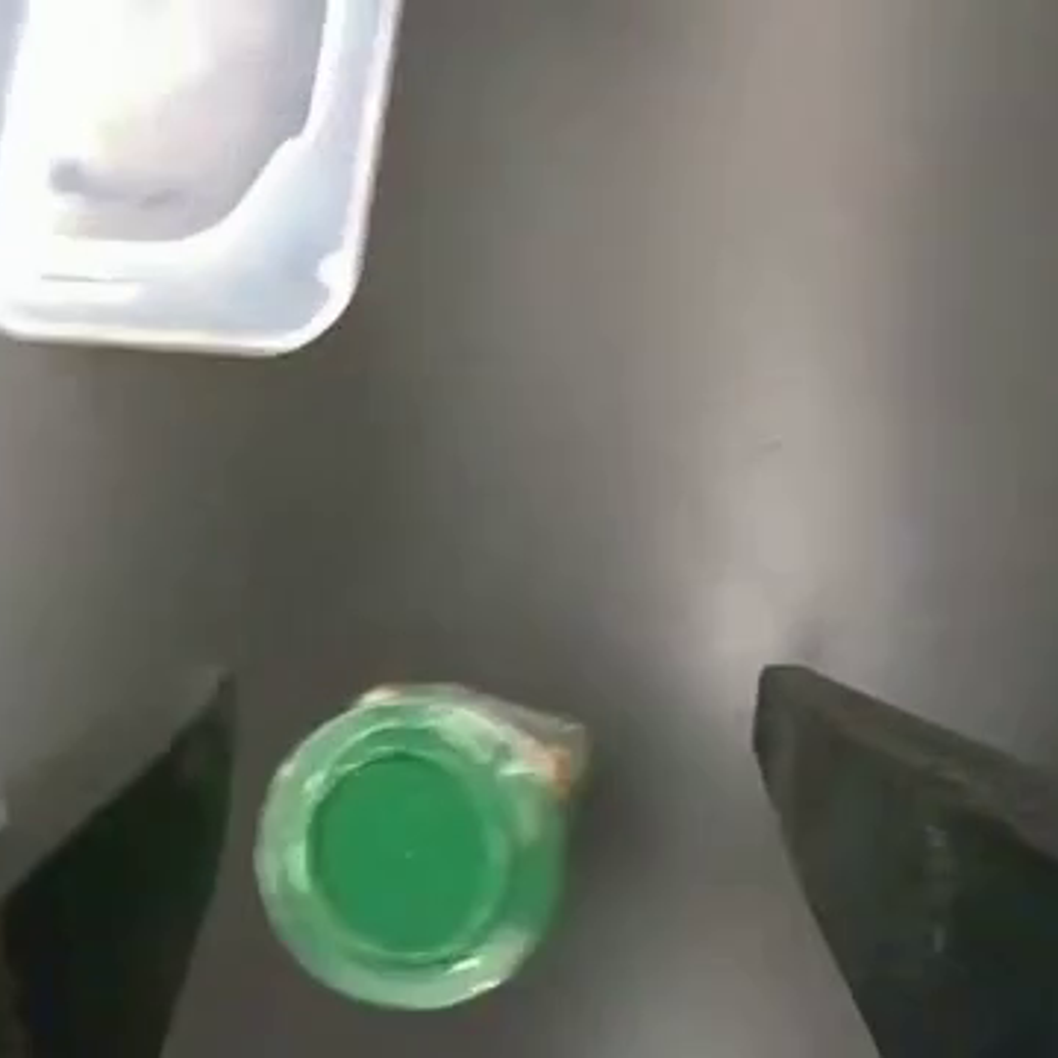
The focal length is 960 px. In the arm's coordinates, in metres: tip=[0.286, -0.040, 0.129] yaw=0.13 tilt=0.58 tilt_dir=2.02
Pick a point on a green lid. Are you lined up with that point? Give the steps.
Green lid: pixel (409, 850)
Where the gripper would land: (564, 715)
Offset right in the picture ≈ -0.017 m
Offset up in the picture ≈ -0.020 m
Picture right, in the arm's axes = (cos(yaw), sin(yaw)) = (cos(0.13), sin(0.13)) = (0.992, 0.130)
Picture up, in the arm's axes = (-sin(yaw), cos(yaw)) = (-0.130, 0.992)
Move = offset right * picture right + offset up * picture up = -0.017 * (0.992, 0.130) + (-0.020) * (-0.130, 0.992) = (-0.014, -0.022) m
Goal = tip + move = (0.286, -0.040) + (-0.014, -0.022) = (0.272, -0.062) m
Distance to move = sqrt((-0.014)^2 + (-0.022)^2) = 0.026 m
Lined up (within 0.02 m)? 0.026 >= 0.02, so no
